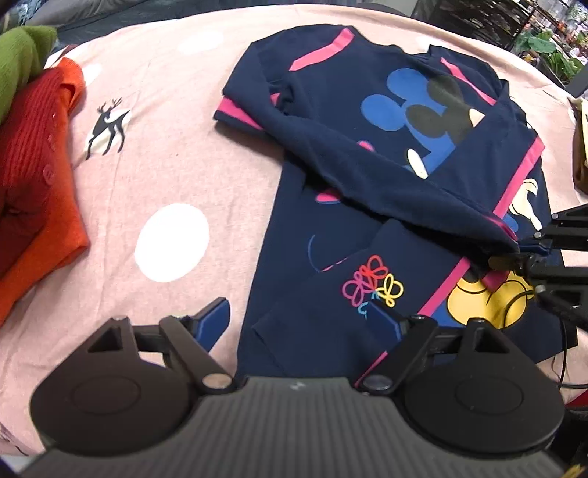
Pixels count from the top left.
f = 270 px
Find the navy sweatshirt. Give the pixel, then the depth in mm. (Use 'N/A' if it's out of view.)
Answer:
(404, 147), 259 millimeters
Roughly how much farther back than the spot at (441, 192) is the spot at (429, 109) (mm)? Roughly is fine.
Answer:
59
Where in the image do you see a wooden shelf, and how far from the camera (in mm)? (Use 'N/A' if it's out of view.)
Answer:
N/A
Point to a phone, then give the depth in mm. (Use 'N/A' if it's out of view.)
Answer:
N/A
Which lies at the greater depth: the spot at (377, 99) or the pink bedspread at pixel (147, 166)? (Use 'N/A' if it's out of view.)
Answer:
spot at (377, 99)
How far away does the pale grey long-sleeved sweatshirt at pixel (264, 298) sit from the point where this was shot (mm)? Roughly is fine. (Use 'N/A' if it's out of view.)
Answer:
N/A
